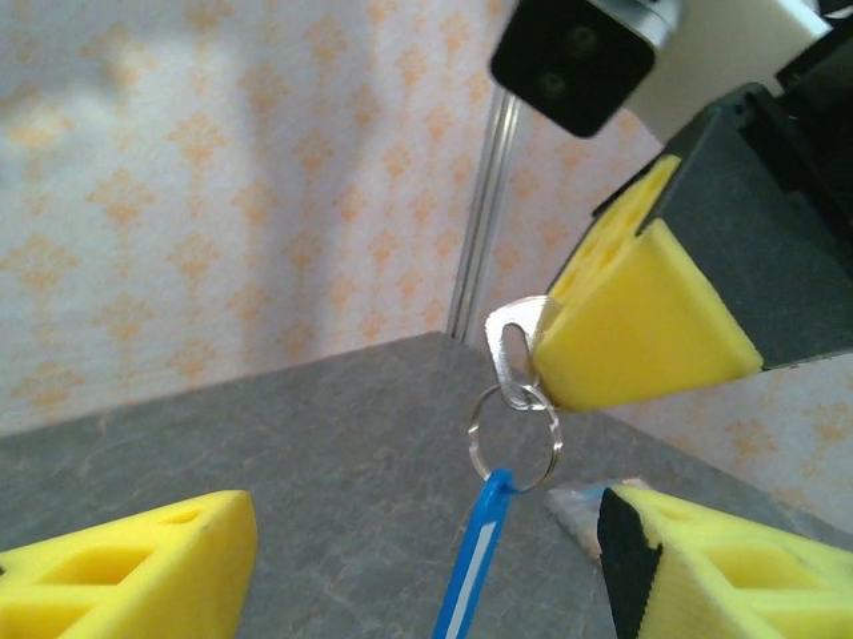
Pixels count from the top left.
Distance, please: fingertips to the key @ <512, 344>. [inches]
About 1.6 in straight-line.

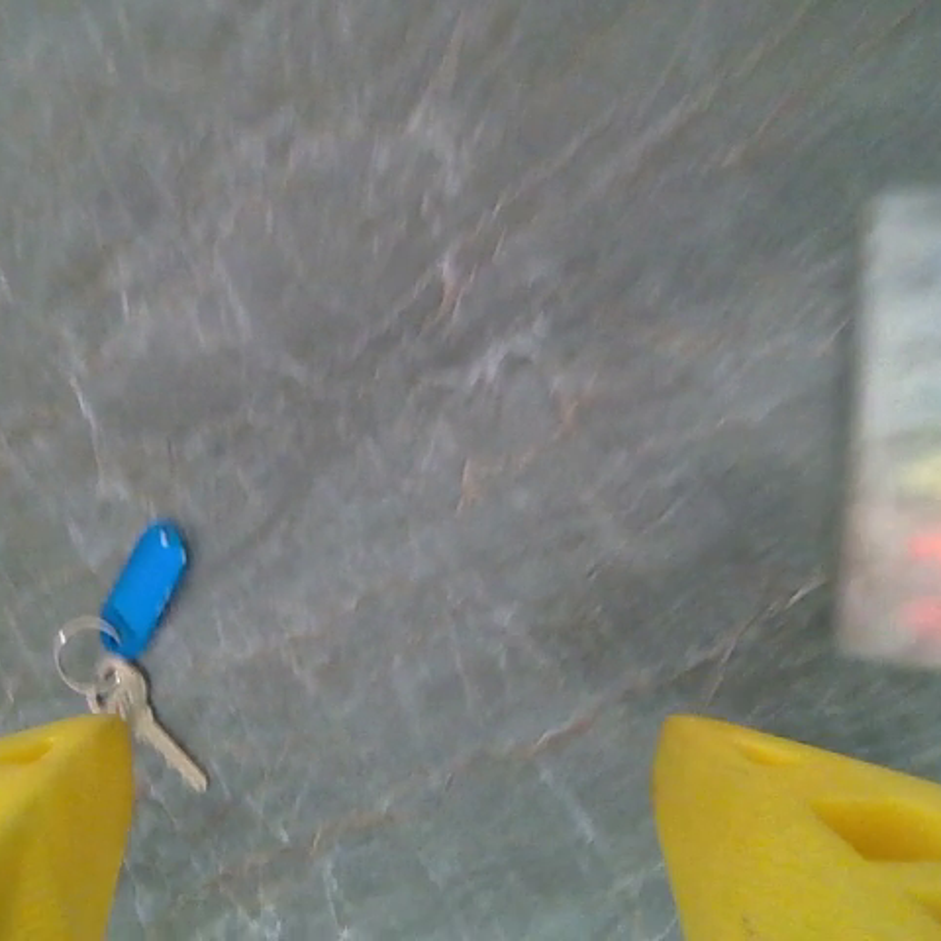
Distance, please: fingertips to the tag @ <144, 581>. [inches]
About 6.8 in straight-line.

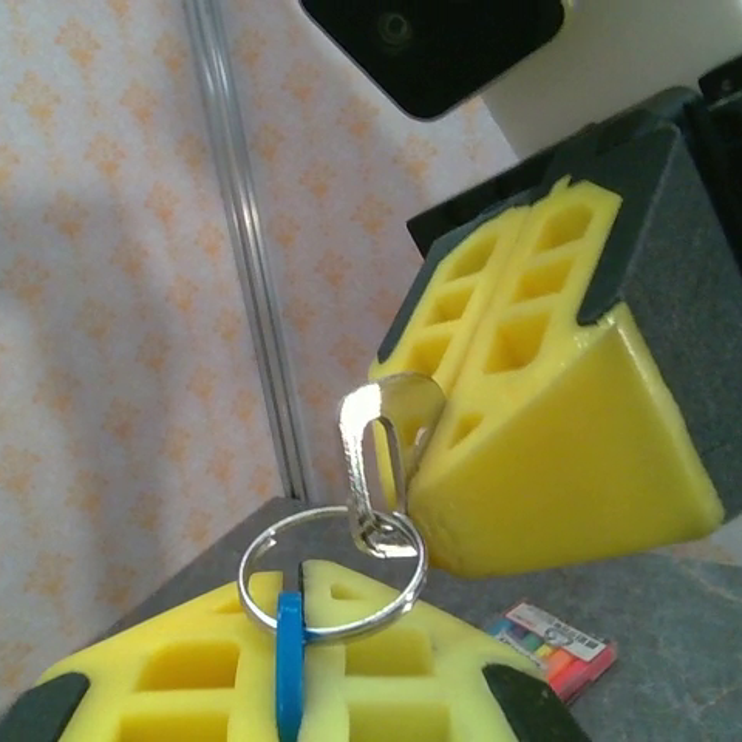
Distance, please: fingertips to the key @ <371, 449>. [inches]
About 1.1 in straight-line.

